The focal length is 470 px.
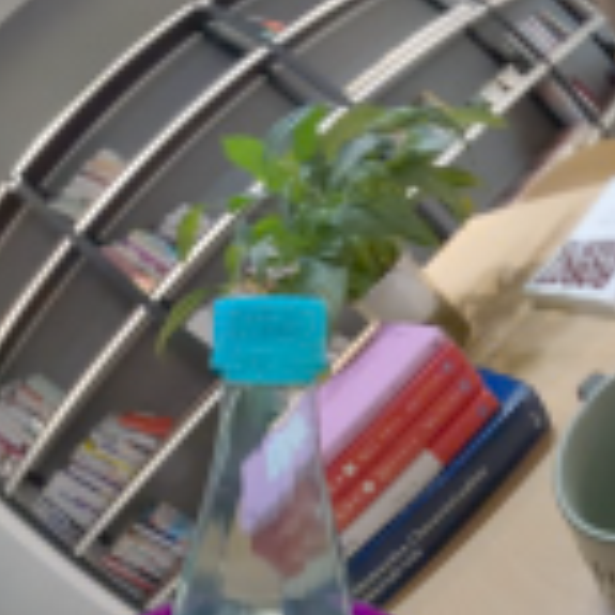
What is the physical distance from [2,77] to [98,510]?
2.259 metres

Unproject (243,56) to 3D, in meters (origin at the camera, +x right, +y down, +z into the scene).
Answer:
(-0.250, -1.179, 1.903)

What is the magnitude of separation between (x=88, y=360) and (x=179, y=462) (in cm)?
61.7

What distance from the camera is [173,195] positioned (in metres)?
1.938

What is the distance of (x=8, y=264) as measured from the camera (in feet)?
6.011

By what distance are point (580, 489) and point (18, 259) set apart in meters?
2.214

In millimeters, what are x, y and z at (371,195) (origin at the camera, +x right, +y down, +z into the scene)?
(63, -112, 449)

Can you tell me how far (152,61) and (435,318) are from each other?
6.221 ft

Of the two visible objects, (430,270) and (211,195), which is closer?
(430,270)

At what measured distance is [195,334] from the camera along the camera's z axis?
1769 mm

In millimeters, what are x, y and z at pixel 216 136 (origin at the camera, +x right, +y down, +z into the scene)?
(-375, -777, 1955)

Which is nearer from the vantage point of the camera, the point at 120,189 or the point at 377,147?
the point at 377,147

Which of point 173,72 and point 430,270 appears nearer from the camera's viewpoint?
point 430,270

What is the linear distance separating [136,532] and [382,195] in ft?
6.236

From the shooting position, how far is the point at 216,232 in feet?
5.555

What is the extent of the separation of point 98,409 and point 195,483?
1.839 ft

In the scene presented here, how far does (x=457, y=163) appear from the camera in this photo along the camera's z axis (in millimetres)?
2098

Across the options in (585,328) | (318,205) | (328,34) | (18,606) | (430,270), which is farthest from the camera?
(328,34)

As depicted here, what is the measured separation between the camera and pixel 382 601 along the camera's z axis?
11.75 inches

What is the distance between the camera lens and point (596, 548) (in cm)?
13.1

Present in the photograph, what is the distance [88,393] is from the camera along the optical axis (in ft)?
5.863

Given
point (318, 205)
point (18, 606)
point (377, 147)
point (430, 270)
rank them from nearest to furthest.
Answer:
point (377, 147) → point (318, 205) → point (430, 270) → point (18, 606)

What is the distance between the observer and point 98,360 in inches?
63.58
